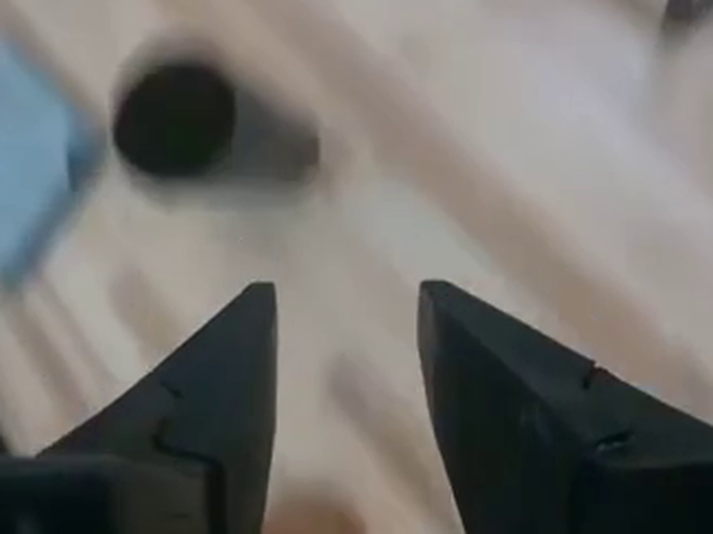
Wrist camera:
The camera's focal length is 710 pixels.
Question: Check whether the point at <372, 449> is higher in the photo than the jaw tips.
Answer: No.

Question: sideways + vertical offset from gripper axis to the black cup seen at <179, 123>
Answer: The gripper should go 6.1 centimeters left and 4.2 centimeters down.

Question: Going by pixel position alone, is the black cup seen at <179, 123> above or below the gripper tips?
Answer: The black cup seen at <179, 123> appears above the gripper tips in the shot.

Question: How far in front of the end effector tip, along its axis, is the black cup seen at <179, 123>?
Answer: Roughly 25.2 centimeters ahead of the tips.

